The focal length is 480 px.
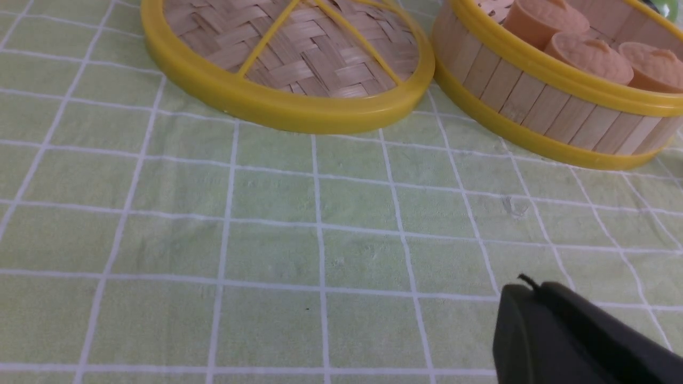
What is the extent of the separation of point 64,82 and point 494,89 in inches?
10.95

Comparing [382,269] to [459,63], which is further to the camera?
[459,63]

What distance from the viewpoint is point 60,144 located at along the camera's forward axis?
9.94 inches

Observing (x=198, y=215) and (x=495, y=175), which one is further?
(x=495, y=175)

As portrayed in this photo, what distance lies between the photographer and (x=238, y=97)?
291 millimetres

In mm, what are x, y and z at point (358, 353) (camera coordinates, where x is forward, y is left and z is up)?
(215, -7, -69)

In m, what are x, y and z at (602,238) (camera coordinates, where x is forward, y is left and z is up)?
(0.309, -0.165, -0.026)

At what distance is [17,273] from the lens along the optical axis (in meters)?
0.20

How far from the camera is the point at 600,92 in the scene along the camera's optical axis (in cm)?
31.2

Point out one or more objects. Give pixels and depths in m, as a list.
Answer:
- lid [298, 59]: 0.315 m
- steamer basket [534, 111]: 0.338 m

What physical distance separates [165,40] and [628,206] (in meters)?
0.33

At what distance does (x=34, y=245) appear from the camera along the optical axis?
21.1cm

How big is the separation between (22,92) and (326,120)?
6.80 inches

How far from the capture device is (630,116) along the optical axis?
12.74 inches

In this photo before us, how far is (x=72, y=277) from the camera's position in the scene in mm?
206

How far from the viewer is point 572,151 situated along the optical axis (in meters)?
0.35

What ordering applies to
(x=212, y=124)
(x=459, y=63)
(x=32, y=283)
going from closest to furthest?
(x=32, y=283)
(x=212, y=124)
(x=459, y=63)

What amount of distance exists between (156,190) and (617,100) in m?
0.29
